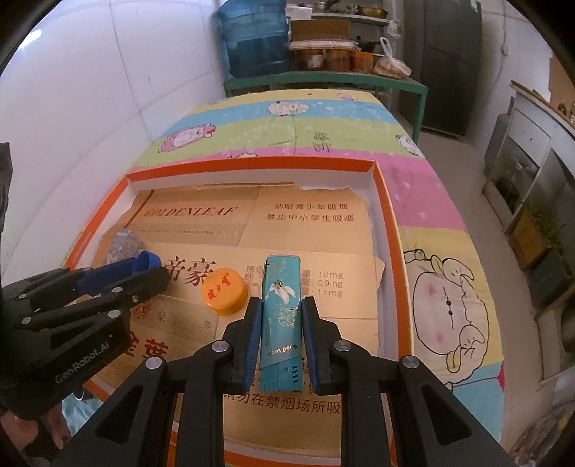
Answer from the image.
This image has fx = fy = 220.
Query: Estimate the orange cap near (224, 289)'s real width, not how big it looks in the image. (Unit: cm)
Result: I'd say 2.8 centimetres.
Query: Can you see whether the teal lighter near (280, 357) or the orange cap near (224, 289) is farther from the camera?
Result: My answer is the orange cap.
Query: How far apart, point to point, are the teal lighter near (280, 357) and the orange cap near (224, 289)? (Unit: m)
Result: ~0.056 metres
